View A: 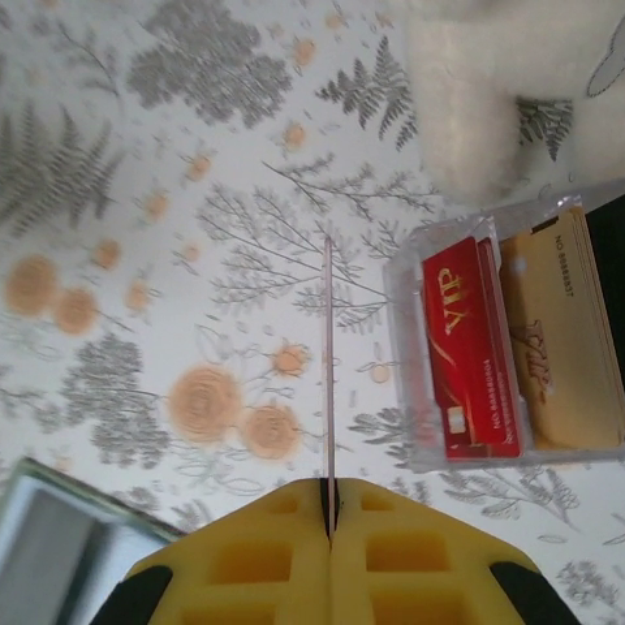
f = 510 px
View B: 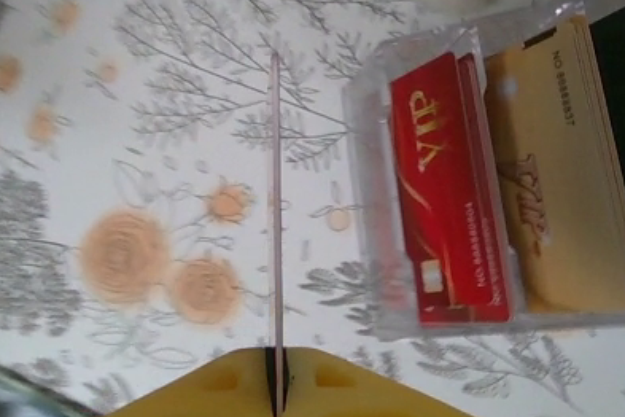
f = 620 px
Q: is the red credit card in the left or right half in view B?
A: Right.
